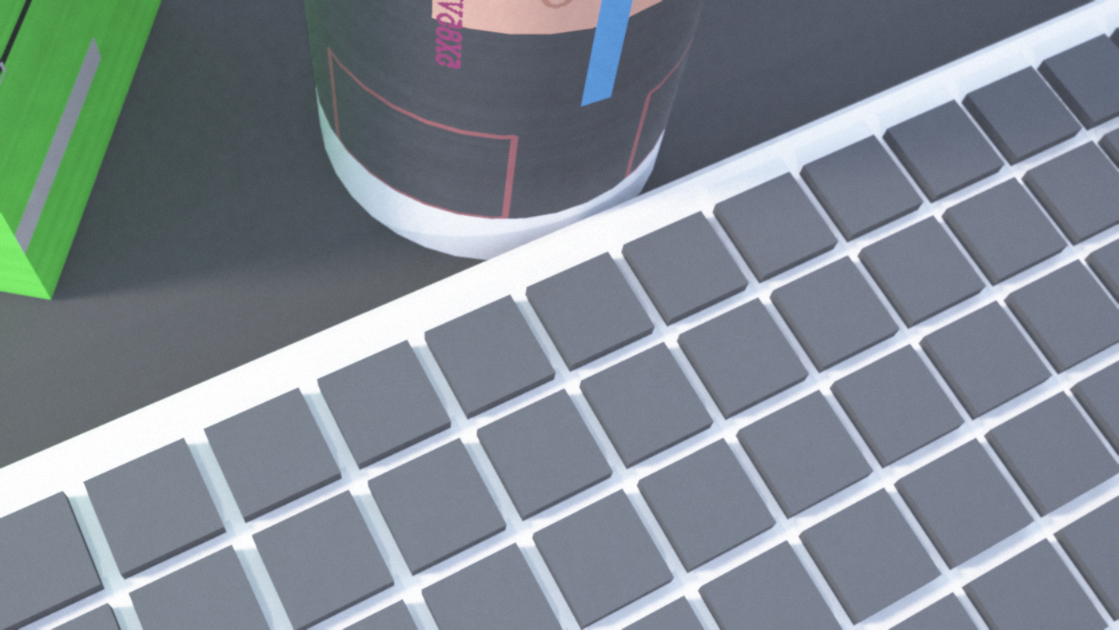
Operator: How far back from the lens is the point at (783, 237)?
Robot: 0.222 metres
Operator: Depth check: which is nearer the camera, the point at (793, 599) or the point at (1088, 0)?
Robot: The point at (793, 599)
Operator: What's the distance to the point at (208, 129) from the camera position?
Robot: 0.240 metres
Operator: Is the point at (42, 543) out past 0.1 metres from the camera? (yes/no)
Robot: Yes
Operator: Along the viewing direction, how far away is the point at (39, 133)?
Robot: 0.204 metres
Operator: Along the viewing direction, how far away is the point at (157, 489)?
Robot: 0.192 metres
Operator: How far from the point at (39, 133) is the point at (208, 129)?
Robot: 0.041 metres
